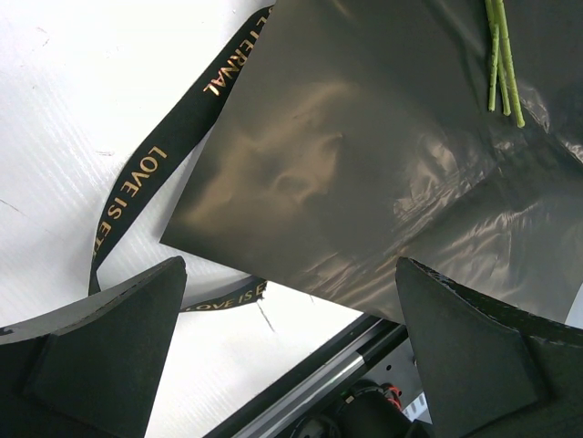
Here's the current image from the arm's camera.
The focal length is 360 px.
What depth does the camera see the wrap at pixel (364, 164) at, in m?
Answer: approximately 0.289 metres
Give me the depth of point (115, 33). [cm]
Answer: approximately 19.5 centimetres
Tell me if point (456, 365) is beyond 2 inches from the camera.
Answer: yep
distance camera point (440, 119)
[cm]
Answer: approximately 31.7 centimetres
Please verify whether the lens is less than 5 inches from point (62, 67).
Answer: nope
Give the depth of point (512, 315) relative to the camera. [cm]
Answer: approximately 9.0 centimetres
